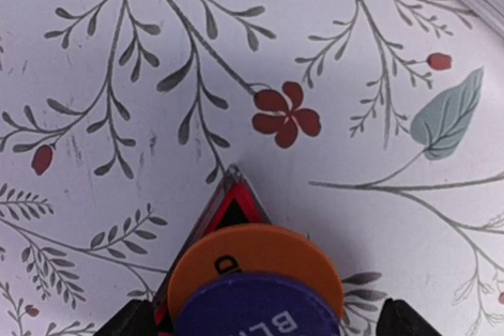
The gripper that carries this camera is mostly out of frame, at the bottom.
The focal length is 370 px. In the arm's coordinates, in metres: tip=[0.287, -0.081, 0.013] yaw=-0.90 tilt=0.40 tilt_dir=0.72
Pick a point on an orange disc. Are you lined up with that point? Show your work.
Orange disc: pixel (250, 247)
Where the gripper would land: (267, 319)
Error right in the image: about -0.003 m
Error up in the image: about 0.025 m
Image right, in the arm's axes = (cos(yaw), sin(yaw)) = (cos(-0.90), sin(-0.90)) = (0.622, -0.783)
Image up, in the arm's axes = (-sin(yaw), cos(yaw)) = (0.783, 0.622)
Move = error right * image right + error up * image up = -0.003 * (0.622, -0.783) + 0.025 * (0.783, 0.622) = (0.018, 0.018) m
New position = tip + move = (0.287, -0.081) + (0.018, 0.018) = (0.305, -0.063) m
Length of the move = sqrt(0.018^2 + 0.018^2) = 0.025 m
Lined up (within 0.02 m)? 0.025 >= 0.02, so no
